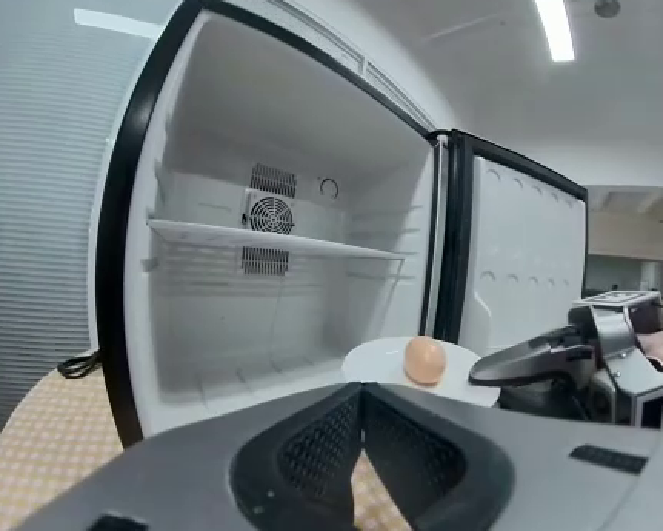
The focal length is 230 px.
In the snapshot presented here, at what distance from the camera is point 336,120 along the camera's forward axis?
1.023ft

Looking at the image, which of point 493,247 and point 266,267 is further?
point 266,267

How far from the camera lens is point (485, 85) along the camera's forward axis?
2315 millimetres

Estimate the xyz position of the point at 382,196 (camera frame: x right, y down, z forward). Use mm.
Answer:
(97, -136, 435)

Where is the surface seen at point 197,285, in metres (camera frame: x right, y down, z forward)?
(-0.216, 0.031, 0.352)

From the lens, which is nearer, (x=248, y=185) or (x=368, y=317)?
(x=248, y=185)

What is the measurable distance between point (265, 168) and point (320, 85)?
0.648ft

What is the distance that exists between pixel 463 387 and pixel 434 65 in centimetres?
297.6

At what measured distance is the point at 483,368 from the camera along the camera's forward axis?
0.17 metres

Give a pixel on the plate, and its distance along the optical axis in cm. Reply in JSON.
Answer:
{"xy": [383, 364], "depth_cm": 24.7}

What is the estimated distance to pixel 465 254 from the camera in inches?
12.89

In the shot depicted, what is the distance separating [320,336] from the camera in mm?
497

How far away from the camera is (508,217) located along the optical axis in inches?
13.52

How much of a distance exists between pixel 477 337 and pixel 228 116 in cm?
50.7

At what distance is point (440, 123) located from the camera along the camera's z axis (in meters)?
1.97

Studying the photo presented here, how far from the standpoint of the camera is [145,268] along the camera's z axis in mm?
172

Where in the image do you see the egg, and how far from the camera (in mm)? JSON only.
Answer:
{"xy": [425, 360], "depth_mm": 210}

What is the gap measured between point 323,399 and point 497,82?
3850 millimetres

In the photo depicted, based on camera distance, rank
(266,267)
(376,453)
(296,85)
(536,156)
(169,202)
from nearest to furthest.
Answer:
(376,453), (296,85), (169,202), (266,267), (536,156)
